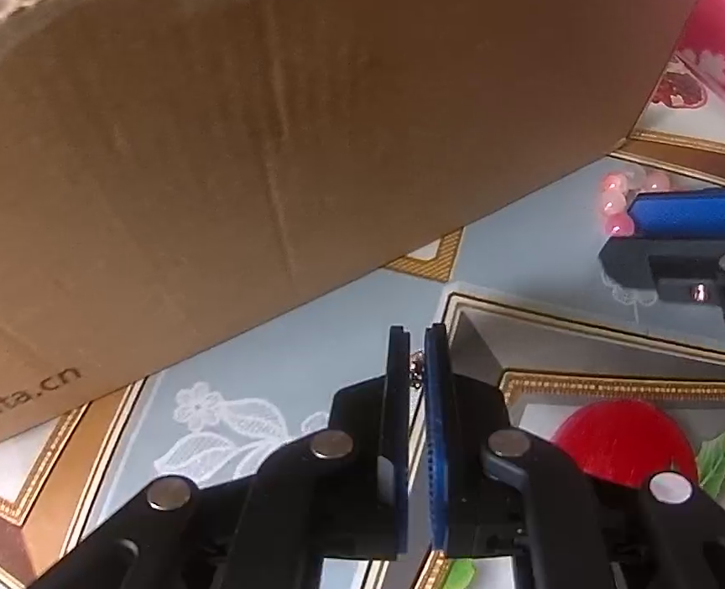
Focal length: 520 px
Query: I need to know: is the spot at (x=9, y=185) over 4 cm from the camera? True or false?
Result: true
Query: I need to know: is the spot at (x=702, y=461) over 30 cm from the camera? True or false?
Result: false
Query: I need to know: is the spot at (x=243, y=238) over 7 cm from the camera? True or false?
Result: true
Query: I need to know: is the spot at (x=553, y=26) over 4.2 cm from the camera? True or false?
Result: true
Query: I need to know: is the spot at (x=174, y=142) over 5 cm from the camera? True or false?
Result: true
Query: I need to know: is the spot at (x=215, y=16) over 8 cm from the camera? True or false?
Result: false
